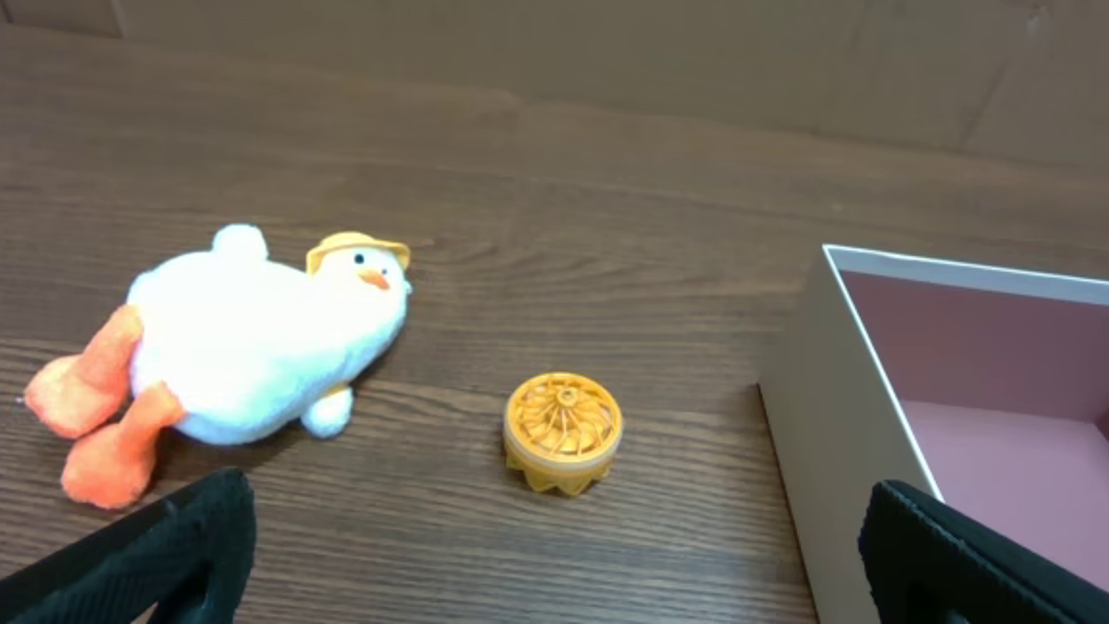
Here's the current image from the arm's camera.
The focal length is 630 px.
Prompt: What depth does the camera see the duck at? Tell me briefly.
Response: Somewhere near 23.7 centimeters.

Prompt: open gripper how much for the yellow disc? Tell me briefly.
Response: About 4.9 centimeters, judging by the image.

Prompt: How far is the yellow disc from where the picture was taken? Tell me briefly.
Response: I'd estimate 26.6 centimeters.

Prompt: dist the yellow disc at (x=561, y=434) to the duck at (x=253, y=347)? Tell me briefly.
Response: Close to 12.7 centimeters.

